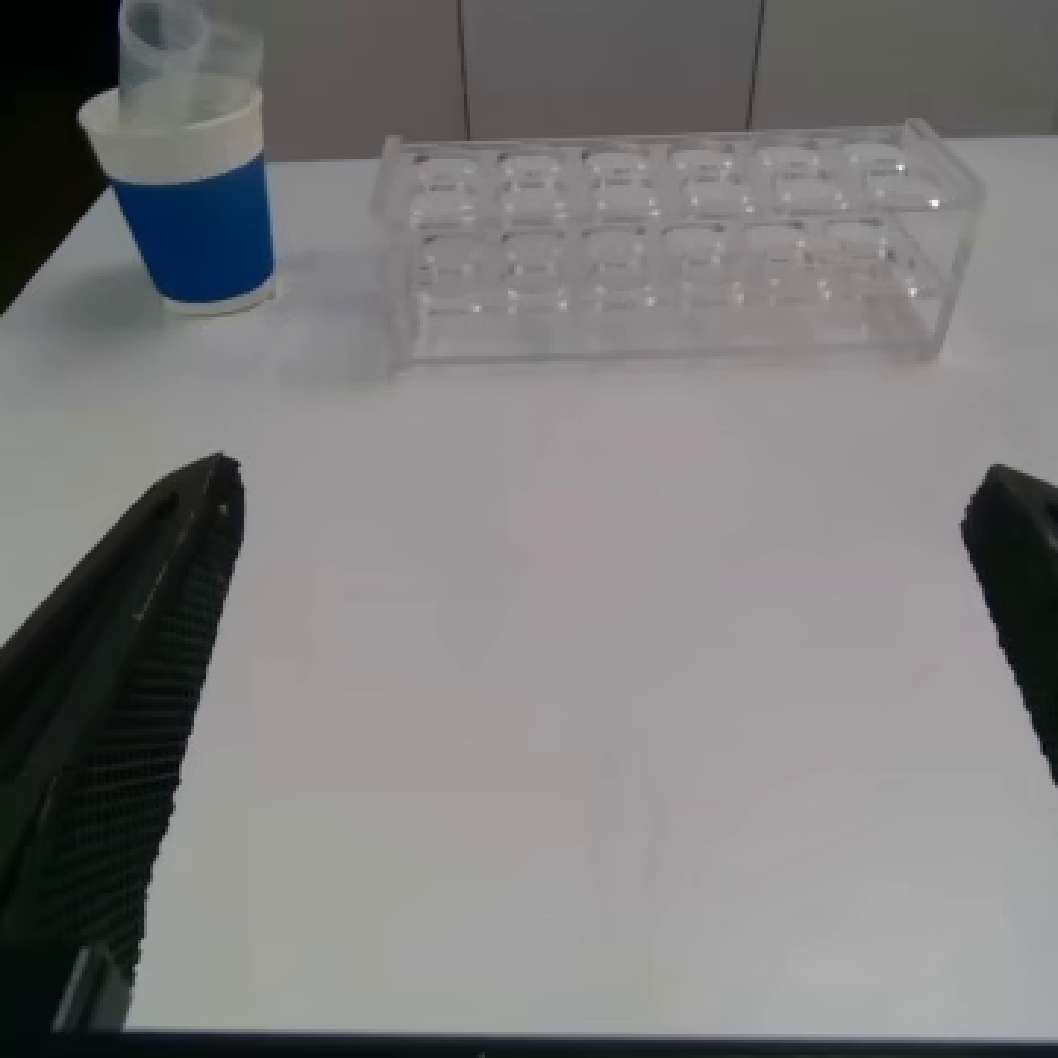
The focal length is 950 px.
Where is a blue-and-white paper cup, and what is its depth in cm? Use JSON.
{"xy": [183, 171], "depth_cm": 40.2}
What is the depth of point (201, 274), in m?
0.44
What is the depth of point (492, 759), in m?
0.27
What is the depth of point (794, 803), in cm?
25.2
